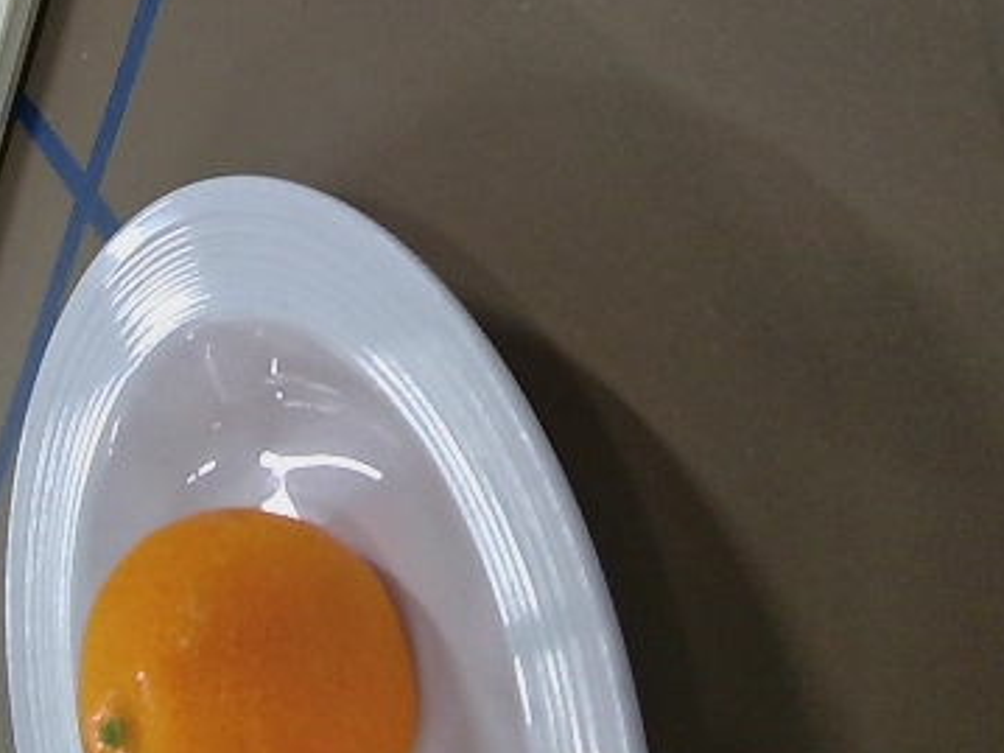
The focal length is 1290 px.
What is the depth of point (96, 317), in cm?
29.8
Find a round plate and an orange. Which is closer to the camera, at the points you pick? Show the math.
Round plate: at (255, 351), depth ≈ 26.2 cm
Orange: at (250, 698), depth ≈ 21.9 cm
Compare the depths: 21.9 < 26.2
Answer: orange
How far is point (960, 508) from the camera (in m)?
0.174
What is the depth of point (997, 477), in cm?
17.0
